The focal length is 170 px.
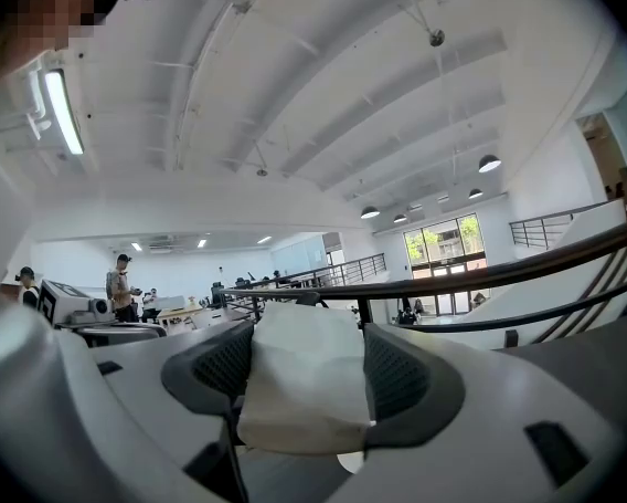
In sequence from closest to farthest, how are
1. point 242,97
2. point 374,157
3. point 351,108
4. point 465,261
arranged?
1. point 242,97
2. point 351,108
3. point 374,157
4. point 465,261

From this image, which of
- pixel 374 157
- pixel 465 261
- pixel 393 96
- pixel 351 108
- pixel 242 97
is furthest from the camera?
pixel 465 261

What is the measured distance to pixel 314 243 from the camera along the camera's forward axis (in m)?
6.023

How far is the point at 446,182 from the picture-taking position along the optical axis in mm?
5040

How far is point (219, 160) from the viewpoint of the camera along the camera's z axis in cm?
307.1

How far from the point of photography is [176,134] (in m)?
1.779

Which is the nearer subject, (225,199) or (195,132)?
(195,132)

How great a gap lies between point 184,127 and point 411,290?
10.656 ft

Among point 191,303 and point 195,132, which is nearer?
point 195,132

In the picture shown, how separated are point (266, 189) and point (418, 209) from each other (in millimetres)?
5575

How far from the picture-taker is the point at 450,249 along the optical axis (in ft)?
18.932

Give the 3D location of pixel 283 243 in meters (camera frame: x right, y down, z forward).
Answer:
(-1.174, -0.295, 6.400)

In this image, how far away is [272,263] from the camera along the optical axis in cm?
655.8

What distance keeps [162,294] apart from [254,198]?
548.4 cm

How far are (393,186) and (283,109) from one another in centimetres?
487.1

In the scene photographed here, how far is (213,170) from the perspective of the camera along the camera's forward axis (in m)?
3.197

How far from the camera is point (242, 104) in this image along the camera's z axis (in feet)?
6.498

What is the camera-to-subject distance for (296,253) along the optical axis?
6159 mm

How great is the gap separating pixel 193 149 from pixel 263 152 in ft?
4.904

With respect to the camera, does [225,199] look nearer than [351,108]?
No

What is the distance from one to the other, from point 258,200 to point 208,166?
1421 millimetres

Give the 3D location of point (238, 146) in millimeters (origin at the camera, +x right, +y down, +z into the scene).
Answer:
(-1521, -2139, 2898)

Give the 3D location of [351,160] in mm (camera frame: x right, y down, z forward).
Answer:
(1098, -2578, 4357)
